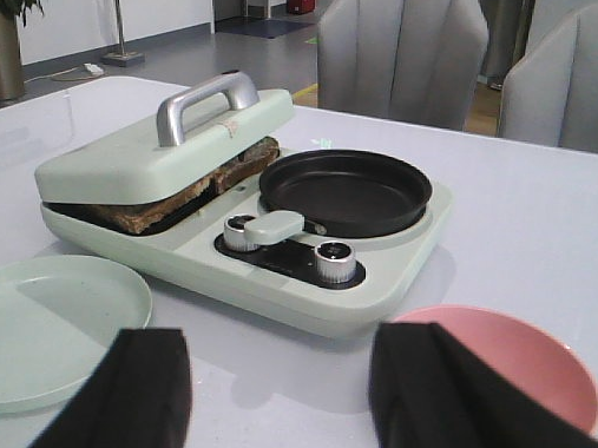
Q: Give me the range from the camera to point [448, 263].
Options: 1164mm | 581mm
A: 581mm
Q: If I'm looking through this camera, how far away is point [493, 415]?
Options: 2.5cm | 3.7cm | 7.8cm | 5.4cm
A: 7.8cm
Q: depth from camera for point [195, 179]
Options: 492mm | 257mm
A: 492mm
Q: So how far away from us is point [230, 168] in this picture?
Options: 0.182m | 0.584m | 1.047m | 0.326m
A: 0.584m
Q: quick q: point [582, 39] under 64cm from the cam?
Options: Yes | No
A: No
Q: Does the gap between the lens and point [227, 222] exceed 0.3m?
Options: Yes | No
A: Yes
